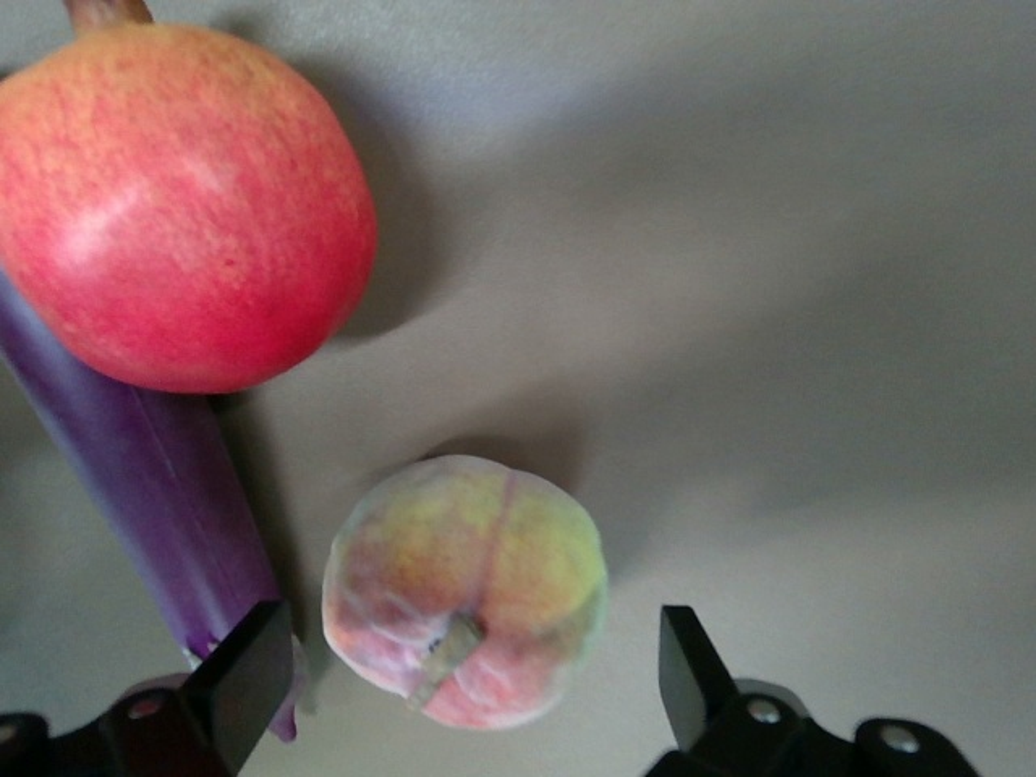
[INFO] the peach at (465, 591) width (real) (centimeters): 7.1
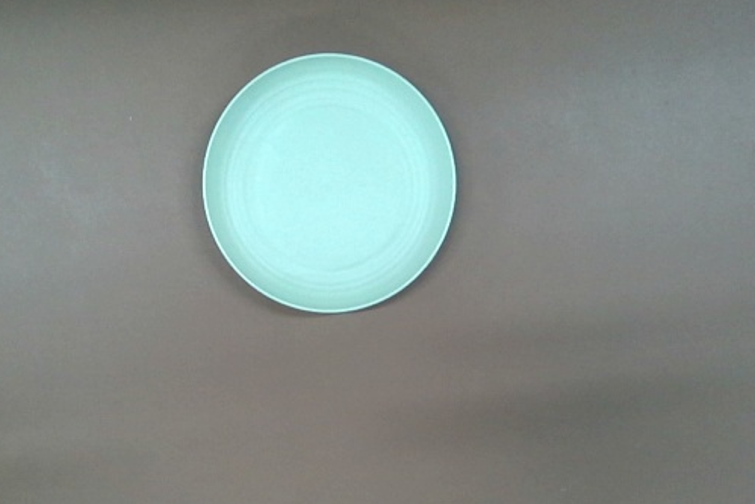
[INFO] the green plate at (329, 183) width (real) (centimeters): 23.0
